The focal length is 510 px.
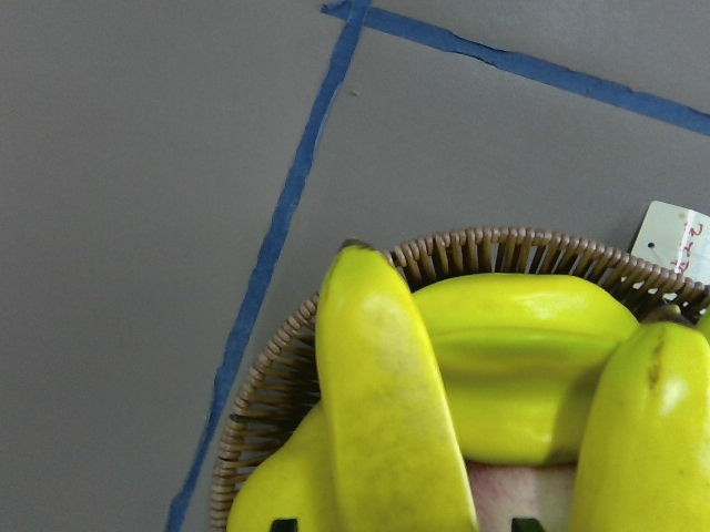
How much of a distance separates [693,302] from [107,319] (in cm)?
26.3

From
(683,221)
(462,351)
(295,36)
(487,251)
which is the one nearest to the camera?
(462,351)

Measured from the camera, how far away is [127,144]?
0.848 feet

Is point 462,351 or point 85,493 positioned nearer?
point 462,351

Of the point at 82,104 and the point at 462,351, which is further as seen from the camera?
the point at 82,104

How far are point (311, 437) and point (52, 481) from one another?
0.160 meters

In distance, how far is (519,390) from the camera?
0.174 m

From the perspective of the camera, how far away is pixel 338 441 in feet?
0.492

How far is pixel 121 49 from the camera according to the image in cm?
25.8

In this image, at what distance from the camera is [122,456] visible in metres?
0.259

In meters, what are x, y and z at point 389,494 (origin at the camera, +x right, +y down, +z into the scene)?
(0.009, 0.065, 0.143)

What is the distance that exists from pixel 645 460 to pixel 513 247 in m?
0.089

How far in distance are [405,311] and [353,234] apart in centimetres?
10.4

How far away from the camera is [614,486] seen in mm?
142

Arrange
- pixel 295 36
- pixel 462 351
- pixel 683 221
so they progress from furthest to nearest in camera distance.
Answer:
pixel 295 36 → pixel 683 221 → pixel 462 351

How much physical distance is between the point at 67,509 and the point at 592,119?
1.063ft

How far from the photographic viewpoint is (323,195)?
0.250m

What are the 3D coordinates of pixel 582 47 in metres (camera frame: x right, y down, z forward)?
(0.106, -0.102, 0.240)

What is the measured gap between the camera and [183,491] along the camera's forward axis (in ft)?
0.842

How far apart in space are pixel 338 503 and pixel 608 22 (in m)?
0.238

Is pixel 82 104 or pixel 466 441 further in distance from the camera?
pixel 82 104

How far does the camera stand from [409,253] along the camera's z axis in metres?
0.204

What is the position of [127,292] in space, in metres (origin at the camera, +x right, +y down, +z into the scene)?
(-0.116, 0.014, 0.259)
